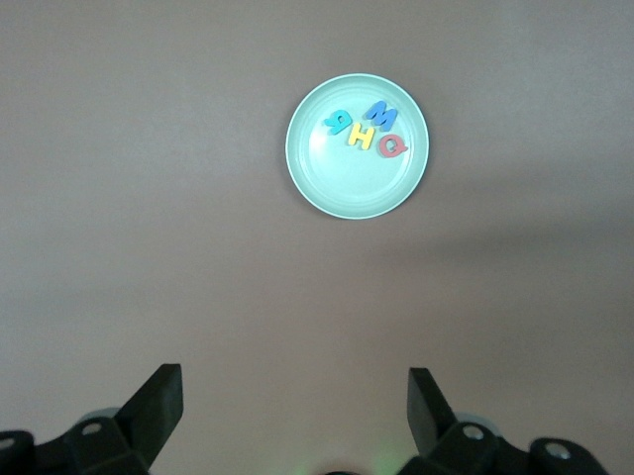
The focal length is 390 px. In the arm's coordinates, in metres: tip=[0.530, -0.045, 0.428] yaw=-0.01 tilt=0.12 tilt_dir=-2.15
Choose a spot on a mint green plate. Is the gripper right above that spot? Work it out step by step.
Mint green plate: at (351, 182)
Where the gripper would land: (331, 229)
Offset right in the picture: about 0.031 m
Offset up in the picture: about 0.071 m
Picture right, in the arm's axes = (cos(yaw), sin(yaw)) = (cos(-0.01), sin(-0.01)) = (1.000, -0.010)
Picture up, in the arm's axes = (-sin(yaw), cos(yaw)) = (0.010, 1.000)
Move = offset right * picture right + offset up * picture up = 0.031 * (1.000, -0.010) + 0.071 * (0.010, 1.000) = (0.032, 0.071) m
New position = tip + move = (0.530, -0.045) + (0.032, 0.071) = (0.562, 0.026) m
Distance to move = sqrt(0.032^2 + 0.071^2) = 0.078 m
Lined up (within 0.02 m)? 0.078 >= 0.02, so no
